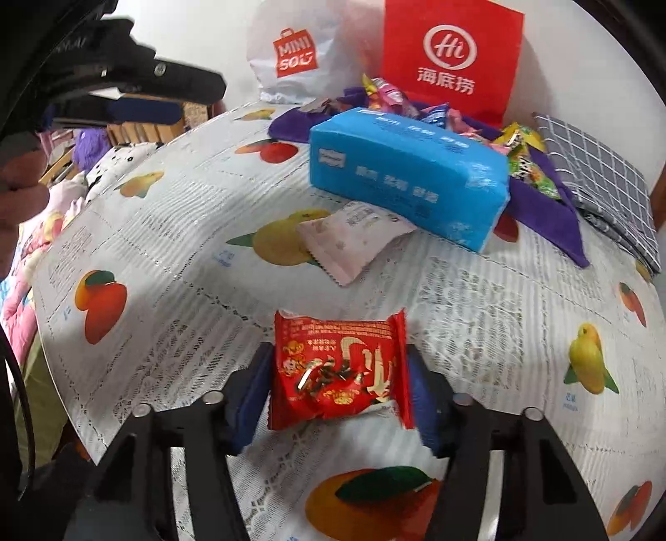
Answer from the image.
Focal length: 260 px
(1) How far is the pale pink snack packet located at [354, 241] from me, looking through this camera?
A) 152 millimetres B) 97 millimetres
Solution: A
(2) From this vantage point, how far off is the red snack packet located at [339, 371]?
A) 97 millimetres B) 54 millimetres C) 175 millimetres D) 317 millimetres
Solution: A
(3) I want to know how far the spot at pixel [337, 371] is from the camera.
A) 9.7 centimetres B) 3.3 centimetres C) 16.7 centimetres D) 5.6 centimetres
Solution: A
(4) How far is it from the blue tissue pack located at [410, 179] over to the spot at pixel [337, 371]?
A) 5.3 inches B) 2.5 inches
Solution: A
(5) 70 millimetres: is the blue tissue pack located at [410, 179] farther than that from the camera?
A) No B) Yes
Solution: B
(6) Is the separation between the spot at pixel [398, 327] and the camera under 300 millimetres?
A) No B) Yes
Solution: B
